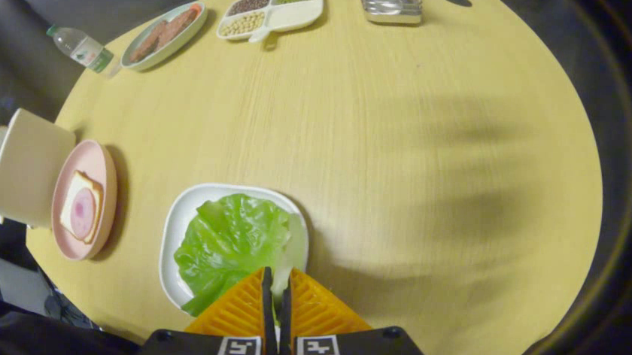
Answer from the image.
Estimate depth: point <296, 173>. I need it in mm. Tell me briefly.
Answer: The scene depth at point <296, 173> is 216 millimetres.
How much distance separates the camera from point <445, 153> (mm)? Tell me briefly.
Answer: Point <445, 153> is at a depth of 196 millimetres.
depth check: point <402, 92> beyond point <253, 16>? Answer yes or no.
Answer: no
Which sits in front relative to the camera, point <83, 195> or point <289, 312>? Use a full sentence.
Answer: Between point <83, 195> and point <289, 312>, the one closer to the camera is point <289, 312>.
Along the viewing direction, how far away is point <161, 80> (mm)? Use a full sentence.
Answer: As far as I can tell, point <161, 80> is 313 millimetres from the camera.
